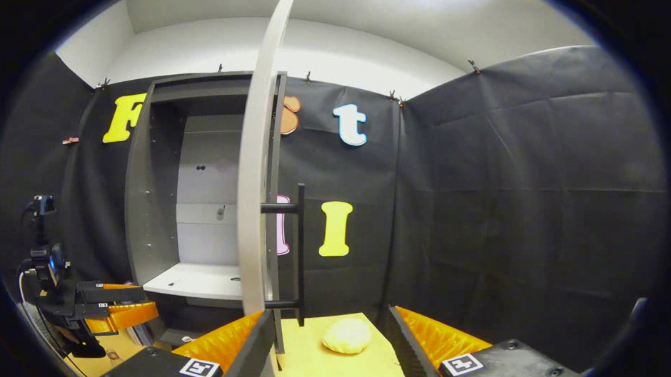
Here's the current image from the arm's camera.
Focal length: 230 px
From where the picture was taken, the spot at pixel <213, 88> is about 0.502 metres away.
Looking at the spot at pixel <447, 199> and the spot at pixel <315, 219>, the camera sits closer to the spot at pixel <447, 199>.
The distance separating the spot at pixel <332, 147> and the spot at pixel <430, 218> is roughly 0.590 metres.
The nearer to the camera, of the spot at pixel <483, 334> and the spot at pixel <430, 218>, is the spot at pixel <483, 334>.
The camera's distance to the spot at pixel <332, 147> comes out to 1.076 metres.
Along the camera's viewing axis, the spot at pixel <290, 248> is 0.979 metres out.
